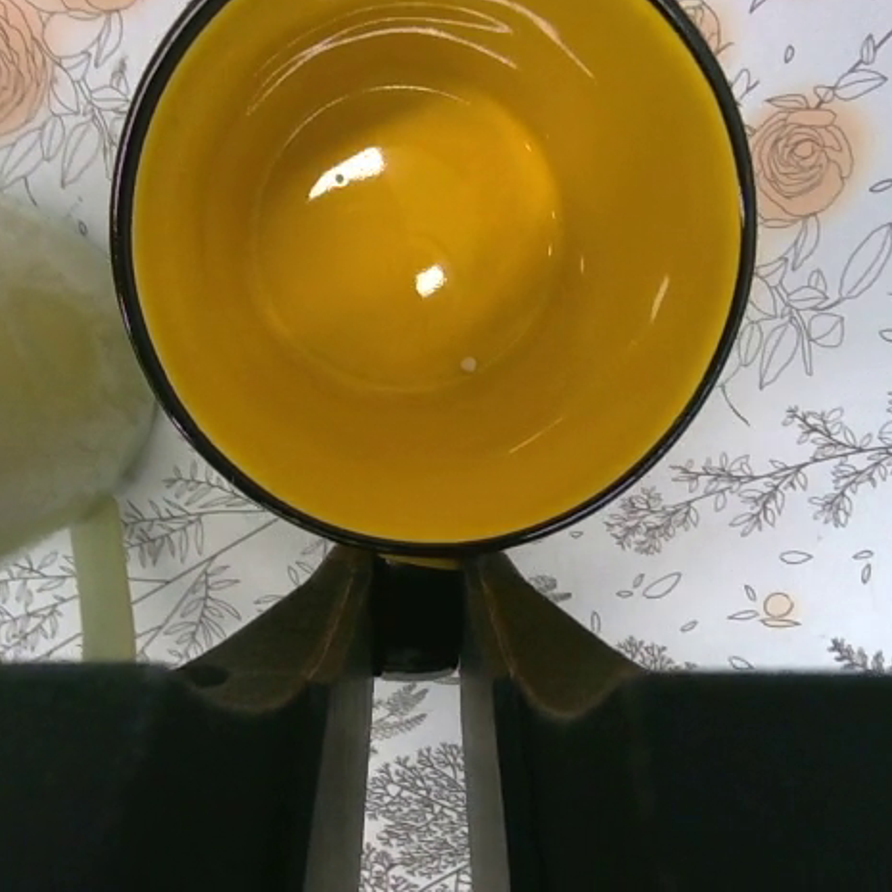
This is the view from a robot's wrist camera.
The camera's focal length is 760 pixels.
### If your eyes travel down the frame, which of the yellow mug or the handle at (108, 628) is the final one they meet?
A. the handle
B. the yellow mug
A

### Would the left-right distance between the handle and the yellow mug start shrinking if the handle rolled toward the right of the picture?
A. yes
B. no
A

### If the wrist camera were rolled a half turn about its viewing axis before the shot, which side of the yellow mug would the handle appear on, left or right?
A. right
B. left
A

